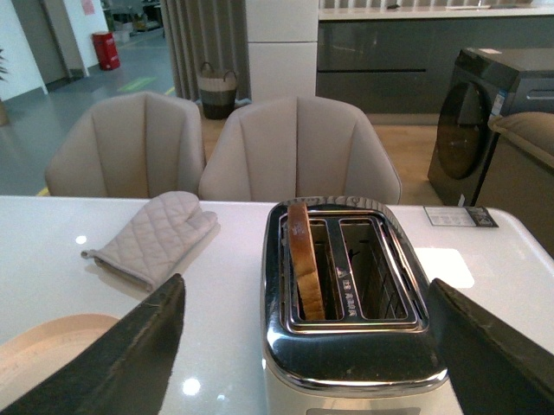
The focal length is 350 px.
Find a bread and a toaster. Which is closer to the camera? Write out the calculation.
Bread: pixel (300, 244), depth ≈ 30.5 cm
Toaster: pixel (368, 359), depth ≈ 24.8 cm
Comparison: 24.8 < 30.5
Closer to the camera: toaster
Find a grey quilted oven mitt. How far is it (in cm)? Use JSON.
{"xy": [170, 224], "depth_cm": 68.3}
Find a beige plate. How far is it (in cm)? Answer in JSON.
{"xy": [31, 356], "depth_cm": 45.8}
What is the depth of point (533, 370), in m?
0.065
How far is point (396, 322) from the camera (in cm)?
27.7
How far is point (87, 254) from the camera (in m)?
0.607
